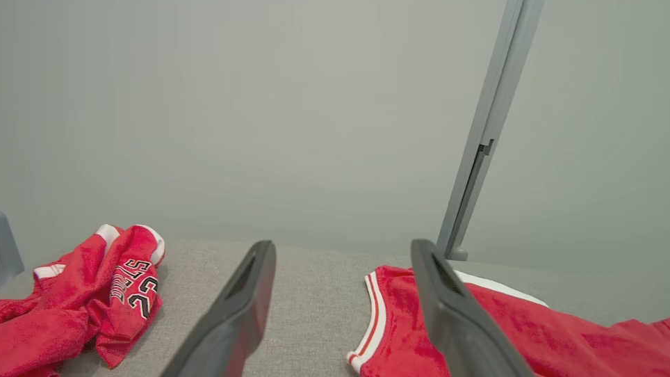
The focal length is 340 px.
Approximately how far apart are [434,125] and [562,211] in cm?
37.6

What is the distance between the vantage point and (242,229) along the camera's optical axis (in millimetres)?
739

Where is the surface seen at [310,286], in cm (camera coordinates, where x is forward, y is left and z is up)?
(38.8, 2.8, -11.1)

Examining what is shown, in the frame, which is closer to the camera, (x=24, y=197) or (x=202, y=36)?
(x=202, y=36)

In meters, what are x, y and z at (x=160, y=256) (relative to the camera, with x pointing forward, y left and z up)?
(0.365, 0.182, -0.071)

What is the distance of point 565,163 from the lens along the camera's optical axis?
2.325 feet

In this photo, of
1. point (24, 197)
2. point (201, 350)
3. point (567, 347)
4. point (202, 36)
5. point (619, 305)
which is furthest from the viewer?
point (24, 197)

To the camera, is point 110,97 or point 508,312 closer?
point 508,312

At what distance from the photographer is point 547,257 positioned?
2.635 ft

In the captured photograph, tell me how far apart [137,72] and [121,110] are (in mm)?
78

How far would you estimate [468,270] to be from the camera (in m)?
0.469

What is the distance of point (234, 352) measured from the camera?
0.073 meters

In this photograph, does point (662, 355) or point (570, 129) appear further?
point (570, 129)

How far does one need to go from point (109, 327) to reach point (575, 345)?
0.377m

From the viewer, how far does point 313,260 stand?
451 millimetres

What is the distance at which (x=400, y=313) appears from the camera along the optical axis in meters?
0.347

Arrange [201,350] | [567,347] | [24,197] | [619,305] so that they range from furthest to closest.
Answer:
[24,197] → [619,305] → [567,347] → [201,350]

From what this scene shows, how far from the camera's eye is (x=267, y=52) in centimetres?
60.8

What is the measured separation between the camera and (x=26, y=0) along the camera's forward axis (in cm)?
55.5

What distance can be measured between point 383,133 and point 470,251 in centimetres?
36.6

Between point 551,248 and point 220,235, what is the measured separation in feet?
2.507

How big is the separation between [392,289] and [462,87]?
0.439 meters

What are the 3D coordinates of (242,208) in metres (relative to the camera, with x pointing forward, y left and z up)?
(0.721, 0.190, -0.042)
